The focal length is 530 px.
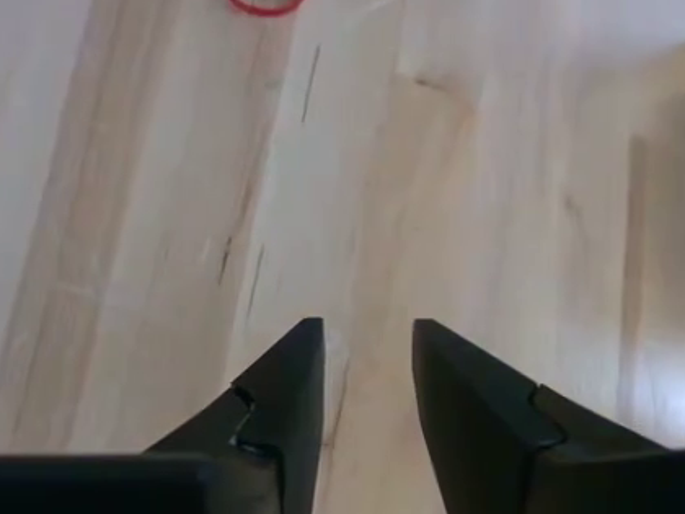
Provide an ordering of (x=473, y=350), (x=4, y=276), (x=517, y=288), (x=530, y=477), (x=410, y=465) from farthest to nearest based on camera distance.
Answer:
(x=517, y=288) > (x=410, y=465) > (x=4, y=276) > (x=473, y=350) > (x=530, y=477)

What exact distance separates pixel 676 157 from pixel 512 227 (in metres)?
0.114

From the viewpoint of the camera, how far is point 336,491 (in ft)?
0.632

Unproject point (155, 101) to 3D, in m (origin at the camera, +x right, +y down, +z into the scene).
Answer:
(-0.068, -0.056, 0.190)

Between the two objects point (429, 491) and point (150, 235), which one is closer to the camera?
point (150, 235)

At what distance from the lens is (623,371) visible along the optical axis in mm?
247

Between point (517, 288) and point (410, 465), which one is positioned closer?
point (410, 465)

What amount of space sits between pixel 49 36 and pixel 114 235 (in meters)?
0.073

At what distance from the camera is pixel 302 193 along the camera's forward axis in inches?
8.06

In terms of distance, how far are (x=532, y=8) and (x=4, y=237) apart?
24.9 centimetres

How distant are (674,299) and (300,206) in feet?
0.635

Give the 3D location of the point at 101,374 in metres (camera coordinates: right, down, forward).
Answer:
(-0.079, 0.038, 0.171)

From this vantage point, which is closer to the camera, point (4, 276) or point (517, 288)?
point (4, 276)

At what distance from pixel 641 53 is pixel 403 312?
0.199 meters

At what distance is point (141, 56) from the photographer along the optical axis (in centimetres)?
19.1

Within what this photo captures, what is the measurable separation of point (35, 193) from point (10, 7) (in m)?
0.066

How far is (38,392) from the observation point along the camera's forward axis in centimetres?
16.4

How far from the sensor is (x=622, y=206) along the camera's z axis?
261 millimetres

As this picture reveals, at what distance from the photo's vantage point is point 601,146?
0.859ft

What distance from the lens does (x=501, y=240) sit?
23.4 centimetres

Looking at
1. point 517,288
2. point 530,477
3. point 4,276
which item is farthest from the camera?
point 517,288

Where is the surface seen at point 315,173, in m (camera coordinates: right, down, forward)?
(-0.011, -0.033, 0.208)

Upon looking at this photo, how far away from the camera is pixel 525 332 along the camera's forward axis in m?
0.231
